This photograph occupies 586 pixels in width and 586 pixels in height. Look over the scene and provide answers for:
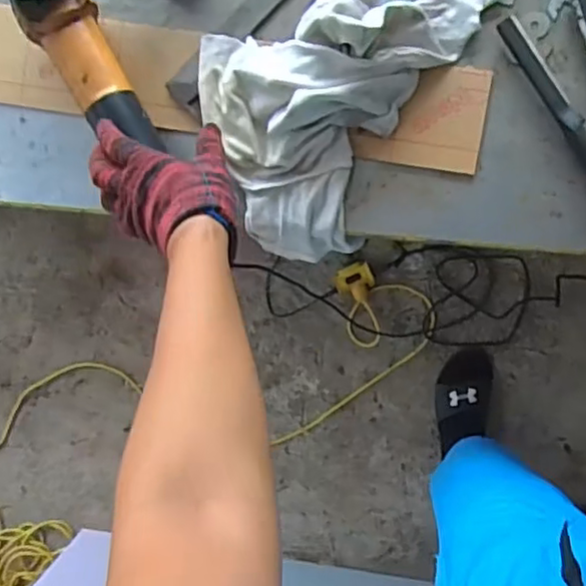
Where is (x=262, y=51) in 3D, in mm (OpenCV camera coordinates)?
(-29, -240, 640)

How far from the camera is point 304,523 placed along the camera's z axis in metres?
1.447

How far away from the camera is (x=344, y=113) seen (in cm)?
62.7

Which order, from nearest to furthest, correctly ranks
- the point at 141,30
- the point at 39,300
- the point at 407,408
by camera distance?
the point at 141,30 < the point at 407,408 < the point at 39,300

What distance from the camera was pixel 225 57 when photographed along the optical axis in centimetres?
65.6

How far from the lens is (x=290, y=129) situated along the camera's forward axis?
24.57 inches

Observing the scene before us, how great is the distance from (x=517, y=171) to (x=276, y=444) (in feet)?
3.189

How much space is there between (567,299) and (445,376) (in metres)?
0.304

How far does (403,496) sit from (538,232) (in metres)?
0.941

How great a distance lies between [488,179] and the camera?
2.076 ft

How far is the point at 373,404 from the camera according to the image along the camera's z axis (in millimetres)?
1416

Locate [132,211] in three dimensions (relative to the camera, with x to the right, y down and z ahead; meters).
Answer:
(-0.142, -0.072, 0.582)

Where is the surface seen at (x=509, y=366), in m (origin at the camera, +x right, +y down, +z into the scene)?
(0.470, 0.159, 1.359)

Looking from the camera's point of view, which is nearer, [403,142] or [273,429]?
[403,142]

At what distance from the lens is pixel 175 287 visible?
48.6 centimetres

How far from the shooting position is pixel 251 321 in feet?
4.722

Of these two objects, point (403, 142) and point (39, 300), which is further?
point (39, 300)

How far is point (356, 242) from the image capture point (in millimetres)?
677

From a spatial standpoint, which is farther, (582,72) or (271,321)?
(271,321)

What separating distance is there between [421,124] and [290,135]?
13.1cm

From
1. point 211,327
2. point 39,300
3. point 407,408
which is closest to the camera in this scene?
point 211,327

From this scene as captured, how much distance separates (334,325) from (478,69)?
33.58 inches

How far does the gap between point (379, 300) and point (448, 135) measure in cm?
79.2
